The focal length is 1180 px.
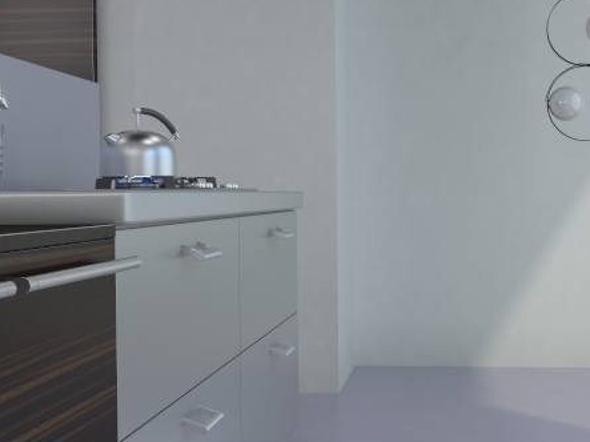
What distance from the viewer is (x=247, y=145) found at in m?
5.35

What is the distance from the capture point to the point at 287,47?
5.32 metres

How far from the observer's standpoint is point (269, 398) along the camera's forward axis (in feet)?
11.5

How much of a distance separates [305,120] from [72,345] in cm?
366

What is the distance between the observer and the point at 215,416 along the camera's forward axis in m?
2.51

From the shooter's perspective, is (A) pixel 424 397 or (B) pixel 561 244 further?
(B) pixel 561 244

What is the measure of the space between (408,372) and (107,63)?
212 centimetres

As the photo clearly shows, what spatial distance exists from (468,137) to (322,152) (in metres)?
1.09

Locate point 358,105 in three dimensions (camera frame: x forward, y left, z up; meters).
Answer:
(6.14, -0.33, 0.60)

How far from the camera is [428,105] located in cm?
609

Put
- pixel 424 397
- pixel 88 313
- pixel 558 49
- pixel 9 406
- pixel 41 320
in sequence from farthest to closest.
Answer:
1. pixel 558 49
2. pixel 424 397
3. pixel 88 313
4. pixel 41 320
5. pixel 9 406

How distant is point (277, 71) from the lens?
5.33 meters

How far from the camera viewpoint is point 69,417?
1.71 metres

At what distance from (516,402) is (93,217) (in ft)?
11.3

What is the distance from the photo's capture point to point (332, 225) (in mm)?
5309

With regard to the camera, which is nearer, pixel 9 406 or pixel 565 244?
pixel 9 406

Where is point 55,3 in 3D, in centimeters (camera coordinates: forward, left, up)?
(540, 109, 99)

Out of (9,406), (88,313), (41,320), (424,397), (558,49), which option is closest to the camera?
(9,406)

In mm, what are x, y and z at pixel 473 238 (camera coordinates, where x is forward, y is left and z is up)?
(6078, -920, -93)

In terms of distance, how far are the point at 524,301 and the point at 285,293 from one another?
253 cm

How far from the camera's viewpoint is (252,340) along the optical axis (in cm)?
321

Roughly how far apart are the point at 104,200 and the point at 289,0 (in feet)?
11.5

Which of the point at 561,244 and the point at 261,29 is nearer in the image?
the point at 261,29
